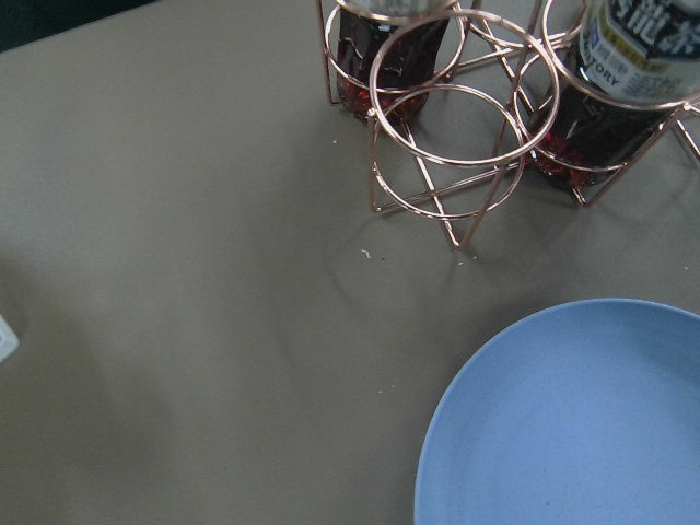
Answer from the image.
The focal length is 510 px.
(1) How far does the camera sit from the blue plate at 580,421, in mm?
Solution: 292 mm
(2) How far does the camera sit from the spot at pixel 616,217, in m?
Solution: 0.333 m
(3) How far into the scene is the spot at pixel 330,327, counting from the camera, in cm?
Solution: 31.7 cm
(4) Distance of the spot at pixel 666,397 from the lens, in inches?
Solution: 11.6 in
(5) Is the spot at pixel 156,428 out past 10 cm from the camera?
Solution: yep
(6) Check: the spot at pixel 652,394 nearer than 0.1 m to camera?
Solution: nope
